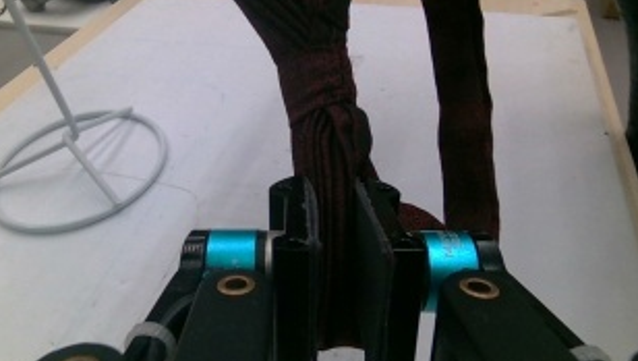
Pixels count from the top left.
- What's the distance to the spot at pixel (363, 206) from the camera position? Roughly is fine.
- ~9 centimetres.
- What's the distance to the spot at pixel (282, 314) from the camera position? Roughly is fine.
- ~8 centimetres.
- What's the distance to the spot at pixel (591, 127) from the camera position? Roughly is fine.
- ~36 centimetres.
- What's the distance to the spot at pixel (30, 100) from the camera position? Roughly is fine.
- ~40 centimetres.
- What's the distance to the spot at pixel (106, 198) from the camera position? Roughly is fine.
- ~31 centimetres.
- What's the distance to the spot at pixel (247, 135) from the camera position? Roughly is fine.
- ~36 centimetres.
